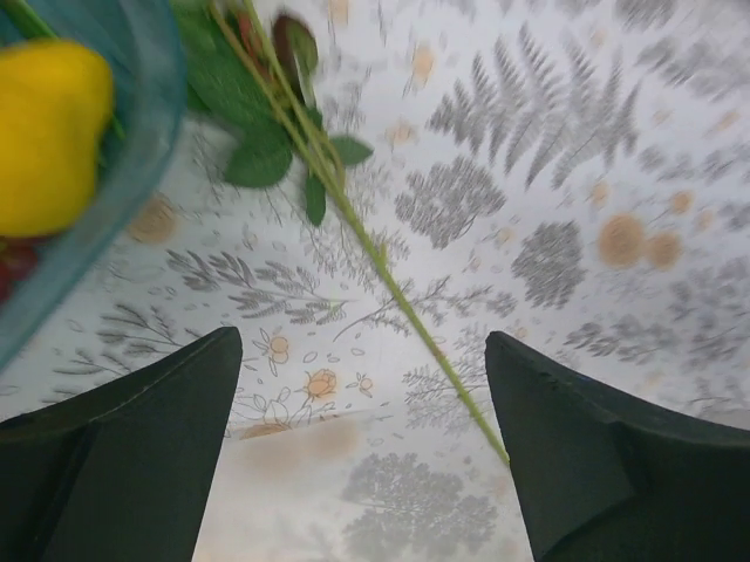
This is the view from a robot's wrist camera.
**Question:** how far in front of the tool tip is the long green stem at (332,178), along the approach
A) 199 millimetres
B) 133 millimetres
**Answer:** B)

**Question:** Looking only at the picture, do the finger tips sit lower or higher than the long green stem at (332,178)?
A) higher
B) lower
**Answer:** B)

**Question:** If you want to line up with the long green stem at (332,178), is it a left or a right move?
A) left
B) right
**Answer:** A)

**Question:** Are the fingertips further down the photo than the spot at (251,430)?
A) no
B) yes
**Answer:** A)

